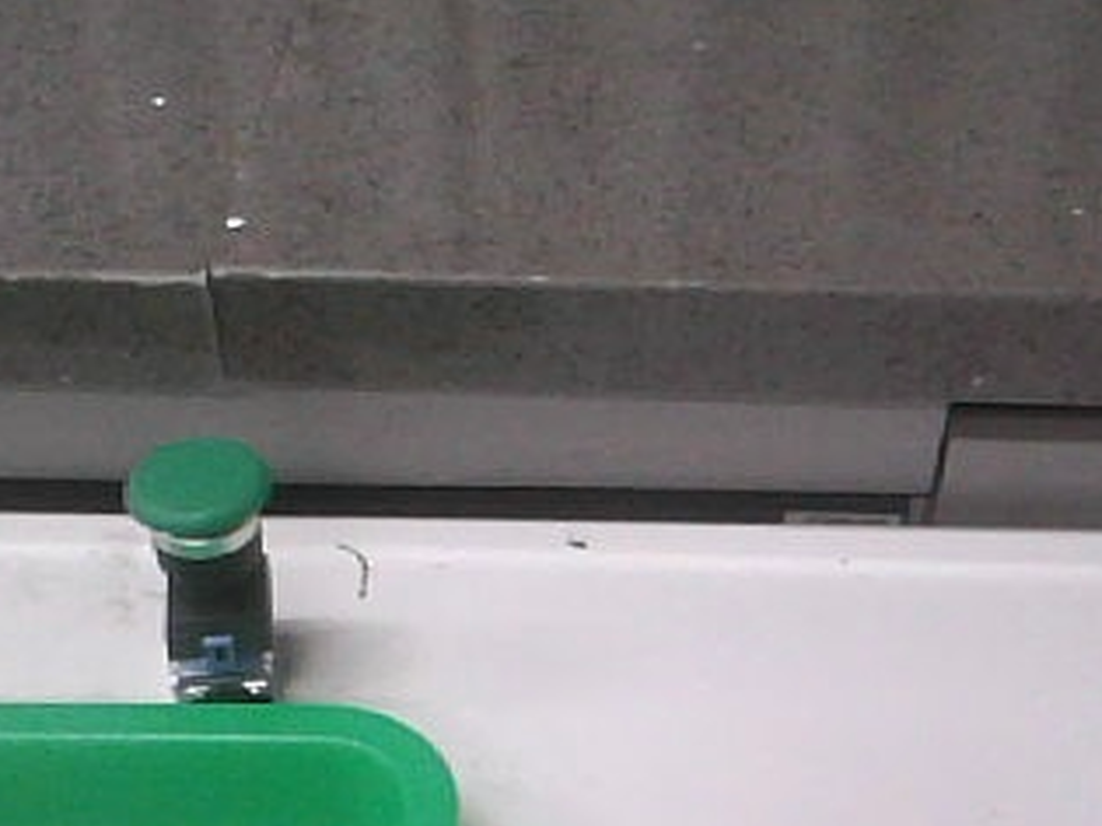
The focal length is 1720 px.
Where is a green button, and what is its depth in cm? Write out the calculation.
Location: (201, 488)
Edge pixels: (127, 488), (271, 488)
Size in the image = 271 - 127 = 144 px
Physical size ~ 3.7 cm
Depth = focal length * physical size / size in the image = 1720 * 3.7 / 144 = 44.2 cm
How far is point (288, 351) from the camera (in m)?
0.517
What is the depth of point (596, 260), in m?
0.511
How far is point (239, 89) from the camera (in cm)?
58.6
